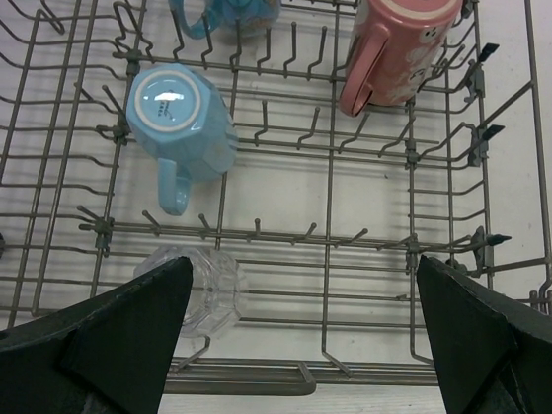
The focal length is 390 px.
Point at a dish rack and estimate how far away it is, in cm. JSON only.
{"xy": [328, 209], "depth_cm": 42.3}
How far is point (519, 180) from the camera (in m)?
0.471
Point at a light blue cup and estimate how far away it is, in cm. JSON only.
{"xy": [179, 119], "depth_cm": 27.8}
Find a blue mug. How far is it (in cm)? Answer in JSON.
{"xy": [253, 3], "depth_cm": 37.6}
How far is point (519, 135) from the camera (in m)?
0.486
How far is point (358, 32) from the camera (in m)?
0.354
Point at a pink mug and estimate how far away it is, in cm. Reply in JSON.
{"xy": [405, 20], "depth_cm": 30.8}
